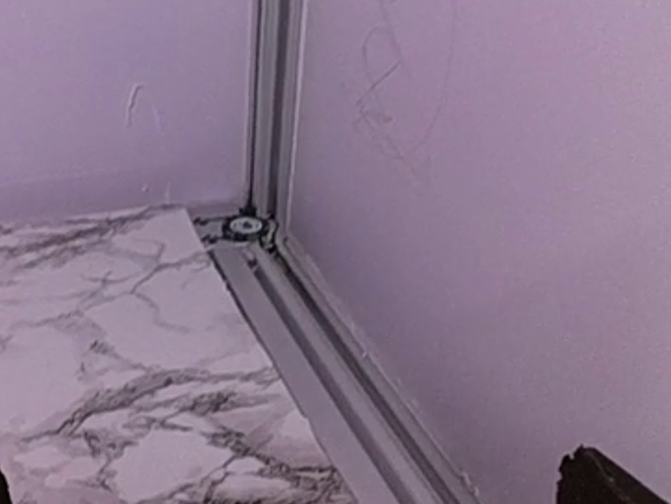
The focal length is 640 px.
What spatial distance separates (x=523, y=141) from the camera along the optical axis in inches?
10.80

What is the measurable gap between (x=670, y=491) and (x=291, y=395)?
0.203 metres

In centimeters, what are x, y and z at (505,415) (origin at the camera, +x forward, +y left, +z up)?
(31.3, -8.7, -8.4)

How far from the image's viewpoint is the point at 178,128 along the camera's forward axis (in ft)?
1.637

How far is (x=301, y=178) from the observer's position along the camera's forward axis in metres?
0.499

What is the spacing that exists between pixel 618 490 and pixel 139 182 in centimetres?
47.8

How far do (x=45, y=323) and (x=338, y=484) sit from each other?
204 mm

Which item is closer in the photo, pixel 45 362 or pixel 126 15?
pixel 45 362

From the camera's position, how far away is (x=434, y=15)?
0.315 meters

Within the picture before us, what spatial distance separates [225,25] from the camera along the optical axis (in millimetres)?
471

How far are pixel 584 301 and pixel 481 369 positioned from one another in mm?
87

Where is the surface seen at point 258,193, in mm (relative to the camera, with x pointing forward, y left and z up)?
(540, 65, 50)

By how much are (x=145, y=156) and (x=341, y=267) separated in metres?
0.185

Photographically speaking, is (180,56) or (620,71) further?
(180,56)

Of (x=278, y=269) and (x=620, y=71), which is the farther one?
(x=278, y=269)

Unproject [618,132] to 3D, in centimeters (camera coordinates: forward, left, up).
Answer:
(22.5, -10.9, 4.3)

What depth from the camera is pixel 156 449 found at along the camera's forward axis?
0.959 ft

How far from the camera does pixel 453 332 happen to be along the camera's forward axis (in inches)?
13.67

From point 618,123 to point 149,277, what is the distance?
313mm

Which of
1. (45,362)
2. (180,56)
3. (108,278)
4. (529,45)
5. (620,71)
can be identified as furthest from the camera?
(180,56)

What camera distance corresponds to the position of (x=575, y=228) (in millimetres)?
254

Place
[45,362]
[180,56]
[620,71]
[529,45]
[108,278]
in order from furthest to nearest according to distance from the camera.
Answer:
[180,56] > [108,278] > [45,362] > [529,45] > [620,71]

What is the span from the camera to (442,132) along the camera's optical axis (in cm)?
32.8
